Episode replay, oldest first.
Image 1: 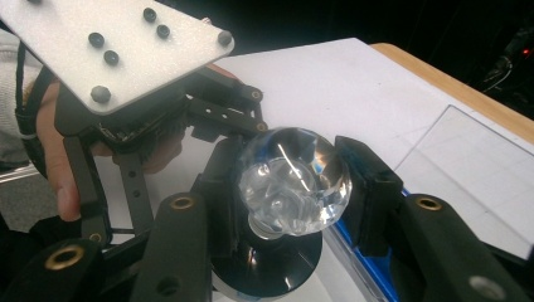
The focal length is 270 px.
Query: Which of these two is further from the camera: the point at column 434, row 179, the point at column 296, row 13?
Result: the point at column 296, row 13
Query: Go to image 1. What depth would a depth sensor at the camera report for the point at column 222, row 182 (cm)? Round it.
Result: approximately 7 centimetres
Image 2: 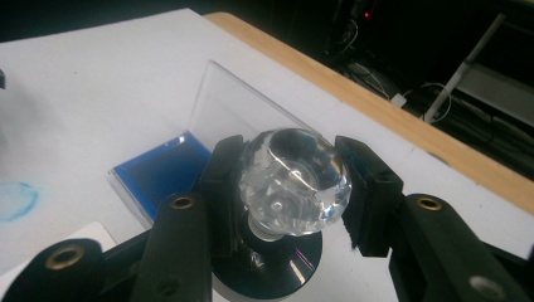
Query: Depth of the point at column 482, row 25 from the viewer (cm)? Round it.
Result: approximately 125 centimetres
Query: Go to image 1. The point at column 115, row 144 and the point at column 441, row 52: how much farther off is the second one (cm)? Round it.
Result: approximately 117 centimetres
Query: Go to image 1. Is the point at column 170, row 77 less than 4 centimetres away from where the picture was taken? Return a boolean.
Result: false
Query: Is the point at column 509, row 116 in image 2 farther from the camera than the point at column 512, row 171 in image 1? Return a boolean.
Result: true
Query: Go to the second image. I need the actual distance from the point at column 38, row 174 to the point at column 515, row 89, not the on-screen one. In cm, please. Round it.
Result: approximately 175 centimetres
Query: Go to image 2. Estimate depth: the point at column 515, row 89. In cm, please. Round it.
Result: approximately 128 centimetres
